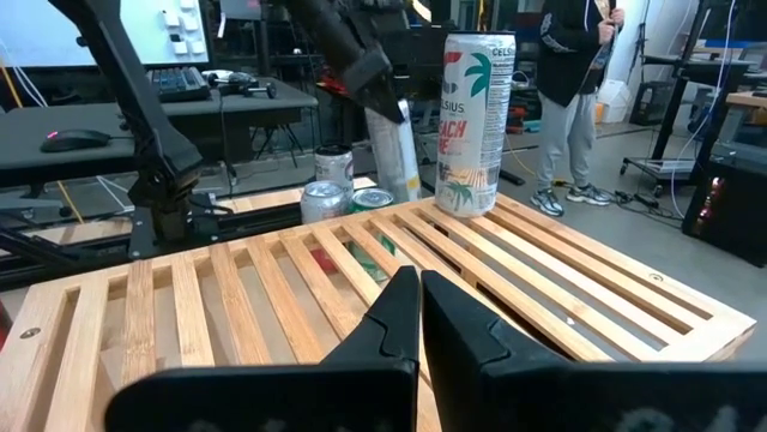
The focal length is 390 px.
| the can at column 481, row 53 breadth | 5.5 centimeters. |
